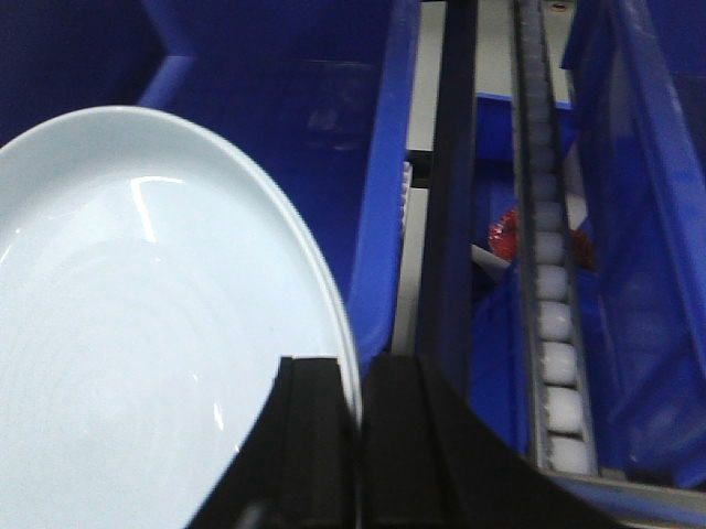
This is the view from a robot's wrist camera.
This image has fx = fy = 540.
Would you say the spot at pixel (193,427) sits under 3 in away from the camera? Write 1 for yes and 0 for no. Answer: 0
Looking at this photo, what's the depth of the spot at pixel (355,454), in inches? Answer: approximately 3.5 in
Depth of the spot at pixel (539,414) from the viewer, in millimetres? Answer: approximately 402 mm
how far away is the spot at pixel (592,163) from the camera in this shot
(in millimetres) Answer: approximately 477 mm
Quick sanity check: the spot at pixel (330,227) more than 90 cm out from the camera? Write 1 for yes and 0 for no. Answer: 0
